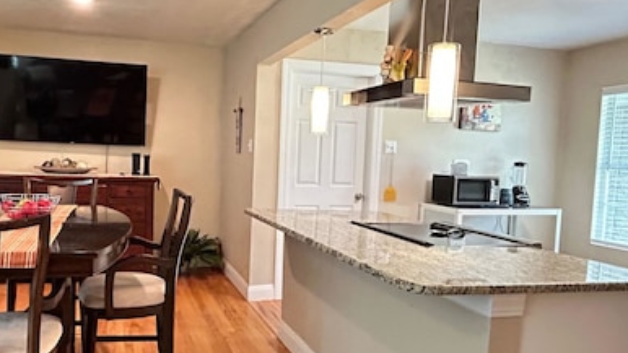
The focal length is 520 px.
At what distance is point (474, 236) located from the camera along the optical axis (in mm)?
2615

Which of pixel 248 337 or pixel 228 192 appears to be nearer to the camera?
pixel 248 337

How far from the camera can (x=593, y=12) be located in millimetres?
4148

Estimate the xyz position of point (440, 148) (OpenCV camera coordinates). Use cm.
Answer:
(116, -26, 509)

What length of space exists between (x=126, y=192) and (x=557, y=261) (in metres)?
3.61

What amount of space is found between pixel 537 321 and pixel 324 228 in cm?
115

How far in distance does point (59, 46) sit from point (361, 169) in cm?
309

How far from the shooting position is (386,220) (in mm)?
3116

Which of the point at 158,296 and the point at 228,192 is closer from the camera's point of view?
the point at 158,296

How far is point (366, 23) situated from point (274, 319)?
2474 millimetres

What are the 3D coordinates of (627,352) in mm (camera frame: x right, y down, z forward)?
(1023, 585, 1859)

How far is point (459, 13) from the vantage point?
2.89 metres

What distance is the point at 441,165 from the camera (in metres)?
5.10

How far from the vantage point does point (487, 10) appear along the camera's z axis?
13.4ft

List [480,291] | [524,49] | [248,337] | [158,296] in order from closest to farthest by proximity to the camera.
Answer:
[480,291] < [158,296] < [248,337] < [524,49]

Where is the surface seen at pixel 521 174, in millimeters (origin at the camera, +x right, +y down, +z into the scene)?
(1976, -12, 5329)

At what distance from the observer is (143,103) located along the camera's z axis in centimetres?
487

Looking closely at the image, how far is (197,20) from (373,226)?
8.10ft

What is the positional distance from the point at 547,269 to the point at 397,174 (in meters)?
3.05

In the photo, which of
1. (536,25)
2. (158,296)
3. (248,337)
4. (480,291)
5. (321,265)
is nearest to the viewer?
(480,291)

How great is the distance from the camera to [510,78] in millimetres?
5351

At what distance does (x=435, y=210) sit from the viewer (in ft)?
15.8
